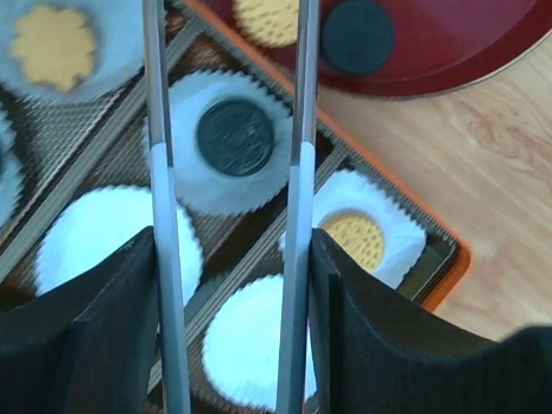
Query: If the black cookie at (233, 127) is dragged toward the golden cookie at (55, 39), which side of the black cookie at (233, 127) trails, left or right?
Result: right
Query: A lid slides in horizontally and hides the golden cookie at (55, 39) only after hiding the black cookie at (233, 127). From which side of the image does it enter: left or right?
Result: right
